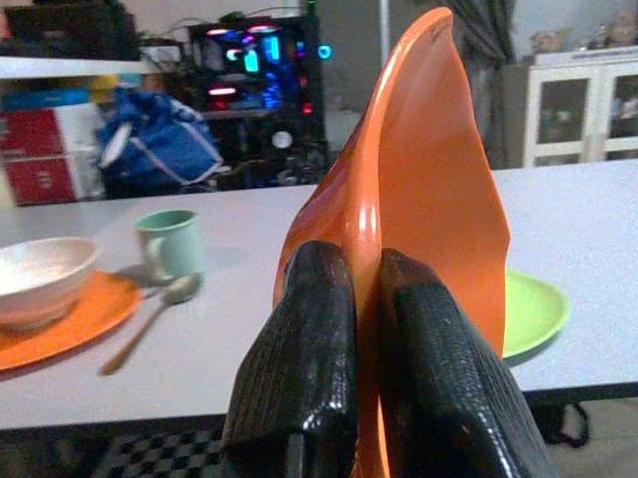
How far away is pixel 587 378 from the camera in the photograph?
371mm

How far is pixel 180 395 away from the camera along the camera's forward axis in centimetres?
39.6

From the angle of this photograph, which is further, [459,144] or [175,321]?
[175,321]

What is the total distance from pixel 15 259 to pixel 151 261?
16.4 centimetres

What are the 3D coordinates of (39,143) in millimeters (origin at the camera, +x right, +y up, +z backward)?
(-596, 204, -1003)

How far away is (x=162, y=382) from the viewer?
415 millimetres

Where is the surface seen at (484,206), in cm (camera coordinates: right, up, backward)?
(7.3, 1.5, -20.9)

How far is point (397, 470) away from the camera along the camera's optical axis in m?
0.068

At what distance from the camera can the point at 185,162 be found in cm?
109.4

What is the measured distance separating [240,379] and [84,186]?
3.679 ft

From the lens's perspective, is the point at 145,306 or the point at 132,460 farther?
the point at 132,460

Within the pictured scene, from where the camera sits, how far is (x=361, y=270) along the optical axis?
8.6cm

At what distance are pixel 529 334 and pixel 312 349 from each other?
0.407 m

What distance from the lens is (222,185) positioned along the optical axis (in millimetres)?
1137

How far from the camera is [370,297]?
0.280 ft

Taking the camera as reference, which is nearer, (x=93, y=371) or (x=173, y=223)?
(x=93, y=371)

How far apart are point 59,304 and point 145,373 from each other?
0.148 meters
